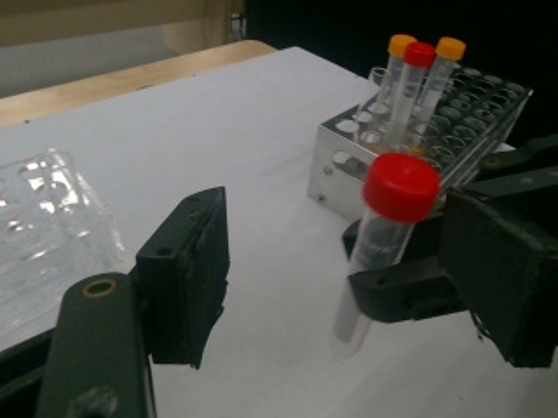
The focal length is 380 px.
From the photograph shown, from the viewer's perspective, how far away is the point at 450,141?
0.967 feet

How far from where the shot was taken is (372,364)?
234 mm

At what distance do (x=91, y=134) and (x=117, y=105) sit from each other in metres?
0.061

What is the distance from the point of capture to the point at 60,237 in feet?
0.659

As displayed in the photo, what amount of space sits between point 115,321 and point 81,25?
1.654 metres

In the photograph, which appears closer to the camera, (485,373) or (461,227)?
(461,227)

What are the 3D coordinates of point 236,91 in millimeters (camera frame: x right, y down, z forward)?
(-53, -148, 477)

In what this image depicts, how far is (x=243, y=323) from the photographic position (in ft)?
0.814

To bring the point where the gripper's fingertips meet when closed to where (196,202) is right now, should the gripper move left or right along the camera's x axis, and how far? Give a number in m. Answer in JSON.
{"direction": "left", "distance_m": 0.036}

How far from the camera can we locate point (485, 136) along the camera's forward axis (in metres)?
0.308

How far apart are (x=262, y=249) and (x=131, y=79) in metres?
0.357

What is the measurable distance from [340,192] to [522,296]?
0.811 feet

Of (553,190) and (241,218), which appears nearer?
(553,190)

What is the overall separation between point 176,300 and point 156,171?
295 millimetres

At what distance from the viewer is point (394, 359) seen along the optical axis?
0.237 metres

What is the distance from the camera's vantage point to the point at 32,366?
6.7 cm

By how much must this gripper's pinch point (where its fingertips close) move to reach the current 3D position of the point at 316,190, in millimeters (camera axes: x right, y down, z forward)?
(18, -18, 222)

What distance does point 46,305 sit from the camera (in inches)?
8.69

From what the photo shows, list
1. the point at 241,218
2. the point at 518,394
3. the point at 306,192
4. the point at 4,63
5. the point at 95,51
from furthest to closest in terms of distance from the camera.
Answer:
the point at 95,51
the point at 4,63
the point at 306,192
the point at 241,218
the point at 518,394

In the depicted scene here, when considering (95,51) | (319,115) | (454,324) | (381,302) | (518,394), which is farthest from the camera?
(95,51)

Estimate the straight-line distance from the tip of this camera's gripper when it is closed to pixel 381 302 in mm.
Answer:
36

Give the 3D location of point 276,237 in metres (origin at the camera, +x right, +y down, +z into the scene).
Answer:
(-0.002, 0.023, 0.305)

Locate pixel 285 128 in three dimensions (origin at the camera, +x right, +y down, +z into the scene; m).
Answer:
(0.007, -0.091, 0.427)

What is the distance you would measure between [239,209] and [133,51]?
7.183 ft

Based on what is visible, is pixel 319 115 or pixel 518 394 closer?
pixel 518 394

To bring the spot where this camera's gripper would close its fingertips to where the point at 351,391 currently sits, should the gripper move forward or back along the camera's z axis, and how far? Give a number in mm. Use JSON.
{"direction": "forward", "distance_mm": 110}

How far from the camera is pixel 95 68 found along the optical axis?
196.7 cm
